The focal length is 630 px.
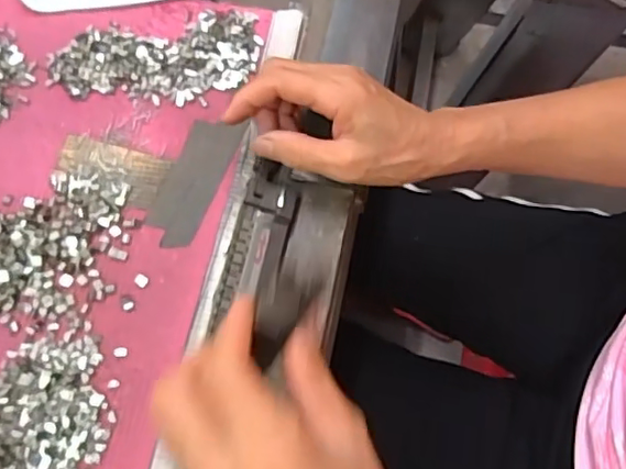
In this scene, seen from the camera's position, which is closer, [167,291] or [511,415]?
[167,291]

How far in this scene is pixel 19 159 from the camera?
1.434ft

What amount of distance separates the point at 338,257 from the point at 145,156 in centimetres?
14.4

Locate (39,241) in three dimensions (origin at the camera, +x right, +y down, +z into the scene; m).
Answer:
(-0.167, 0.002, 0.410)

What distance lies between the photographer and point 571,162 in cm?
39.6

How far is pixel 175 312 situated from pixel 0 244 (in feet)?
0.38

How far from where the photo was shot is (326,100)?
14.26 inches

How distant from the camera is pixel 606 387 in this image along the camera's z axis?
0.44 m

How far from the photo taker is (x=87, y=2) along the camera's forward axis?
0.47 metres

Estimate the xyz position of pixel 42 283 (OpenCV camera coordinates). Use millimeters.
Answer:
(-162, 28, 404)

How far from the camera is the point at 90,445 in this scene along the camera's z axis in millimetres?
376

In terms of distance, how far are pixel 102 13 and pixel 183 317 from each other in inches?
9.26

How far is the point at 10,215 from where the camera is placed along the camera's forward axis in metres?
0.42

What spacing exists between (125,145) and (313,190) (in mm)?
128

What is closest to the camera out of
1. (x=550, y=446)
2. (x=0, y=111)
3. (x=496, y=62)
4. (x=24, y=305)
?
(x=24, y=305)

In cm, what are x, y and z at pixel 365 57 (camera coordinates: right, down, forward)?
(3.9, -12.8, 44.3)

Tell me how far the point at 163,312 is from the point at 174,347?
0.02 meters

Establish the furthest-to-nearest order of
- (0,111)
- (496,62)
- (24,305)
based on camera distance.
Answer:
1. (496,62)
2. (0,111)
3. (24,305)

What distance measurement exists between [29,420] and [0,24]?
0.910 ft

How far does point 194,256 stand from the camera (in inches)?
16.05

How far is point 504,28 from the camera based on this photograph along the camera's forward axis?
2.089 feet

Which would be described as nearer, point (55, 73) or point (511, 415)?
point (55, 73)

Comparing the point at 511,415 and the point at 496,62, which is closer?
the point at 511,415
